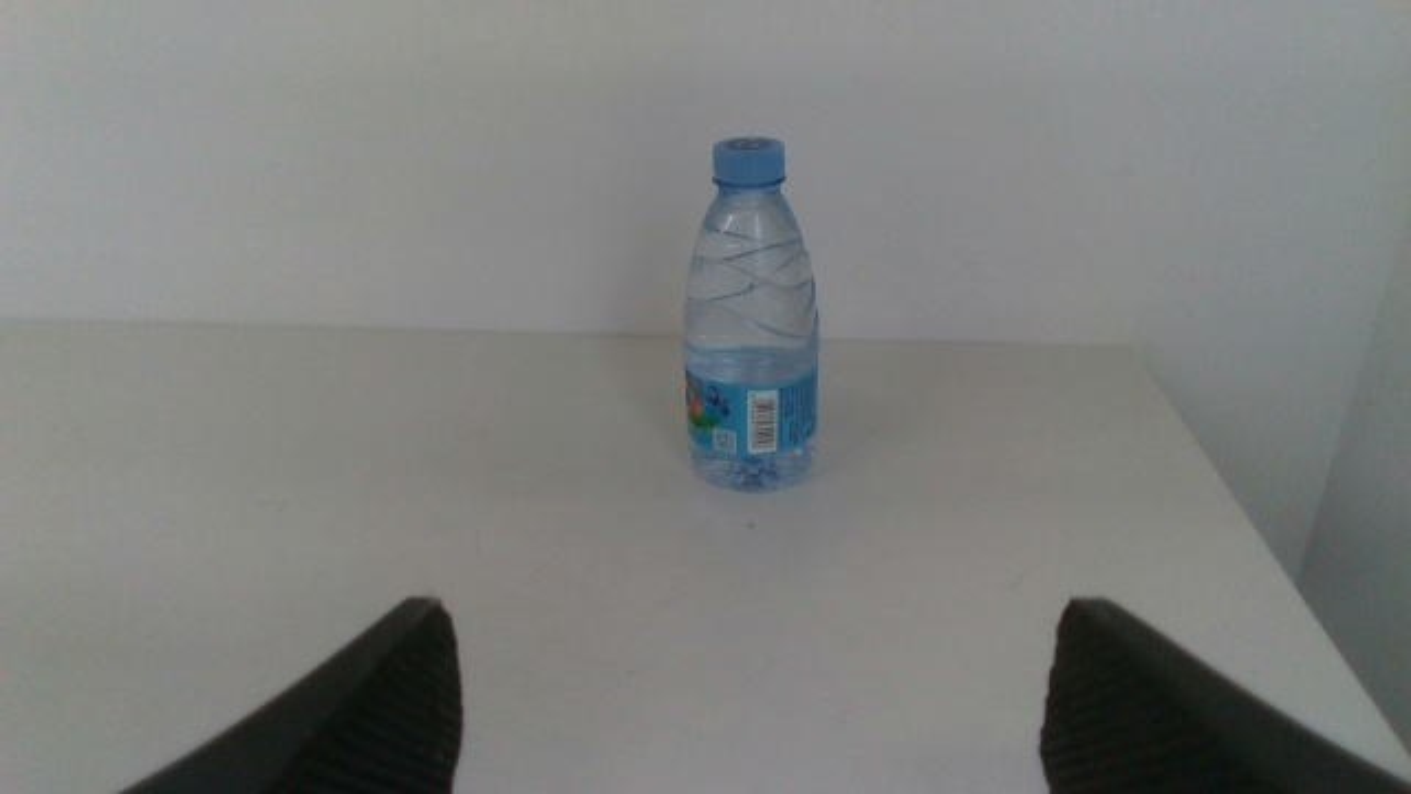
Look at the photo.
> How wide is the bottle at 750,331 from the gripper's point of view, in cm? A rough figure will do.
approximately 6 cm
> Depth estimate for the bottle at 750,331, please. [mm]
approximately 456 mm
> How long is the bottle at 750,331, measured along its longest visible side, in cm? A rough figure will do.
approximately 17 cm
